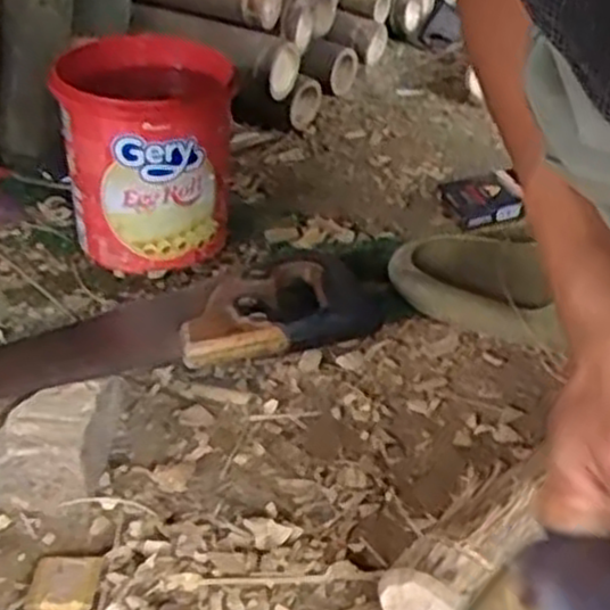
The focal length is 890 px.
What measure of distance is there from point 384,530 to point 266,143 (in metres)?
0.55

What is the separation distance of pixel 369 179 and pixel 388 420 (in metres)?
0.37

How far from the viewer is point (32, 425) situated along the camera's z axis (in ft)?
1.71

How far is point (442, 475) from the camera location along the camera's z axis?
57.0 centimetres

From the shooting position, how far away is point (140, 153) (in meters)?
0.69

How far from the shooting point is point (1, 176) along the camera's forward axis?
804 millimetres

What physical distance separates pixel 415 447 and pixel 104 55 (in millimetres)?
418

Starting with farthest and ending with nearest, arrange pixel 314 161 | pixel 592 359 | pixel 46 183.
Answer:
1. pixel 314 161
2. pixel 46 183
3. pixel 592 359

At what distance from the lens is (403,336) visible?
0.68m

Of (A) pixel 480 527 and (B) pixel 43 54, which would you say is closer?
(A) pixel 480 527

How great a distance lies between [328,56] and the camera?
3.689 feet

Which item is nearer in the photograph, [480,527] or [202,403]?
[480,527]

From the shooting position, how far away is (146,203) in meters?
0.71

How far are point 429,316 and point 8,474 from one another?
337 millimetres

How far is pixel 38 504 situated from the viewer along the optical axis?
53.2 cm

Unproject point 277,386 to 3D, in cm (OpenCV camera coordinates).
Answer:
(-2.0, 5.9, 64.1)

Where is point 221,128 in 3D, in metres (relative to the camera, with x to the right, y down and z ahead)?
(-0.068, -0.144, 0.731)

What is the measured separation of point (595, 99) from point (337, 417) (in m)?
0.43

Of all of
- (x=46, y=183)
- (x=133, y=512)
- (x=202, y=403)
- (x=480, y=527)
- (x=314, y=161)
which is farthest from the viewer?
(x=314, y=161)

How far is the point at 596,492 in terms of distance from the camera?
295 millimetres

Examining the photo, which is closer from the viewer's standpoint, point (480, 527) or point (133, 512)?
point (480, 527)

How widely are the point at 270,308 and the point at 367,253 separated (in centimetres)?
18.5

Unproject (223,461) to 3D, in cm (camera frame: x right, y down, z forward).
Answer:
(-5.3, 10.3, 58.0)
